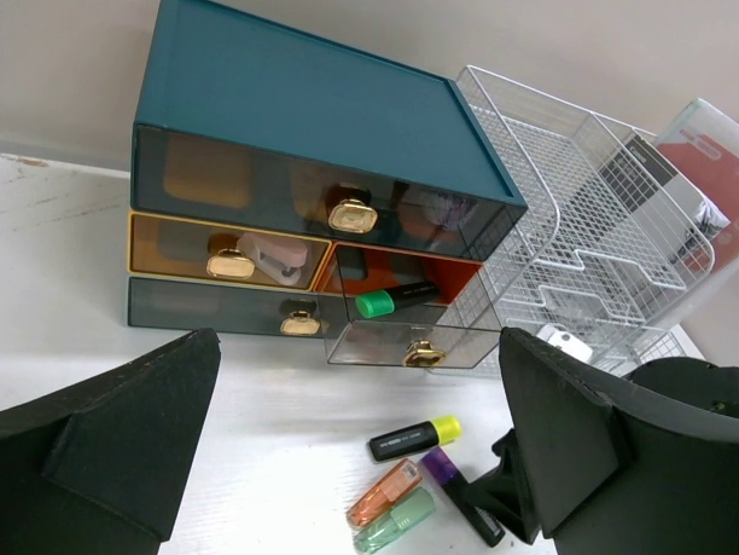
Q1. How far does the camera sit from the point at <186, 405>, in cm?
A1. 12.3 cm

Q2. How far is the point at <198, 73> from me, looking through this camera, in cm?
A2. 37.1 cm

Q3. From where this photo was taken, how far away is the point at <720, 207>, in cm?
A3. 63.7 cm

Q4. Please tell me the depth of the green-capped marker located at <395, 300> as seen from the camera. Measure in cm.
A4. 47.6 cm

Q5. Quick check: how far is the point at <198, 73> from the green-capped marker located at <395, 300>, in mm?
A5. 265 mm

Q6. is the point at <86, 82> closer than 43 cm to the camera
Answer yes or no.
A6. no

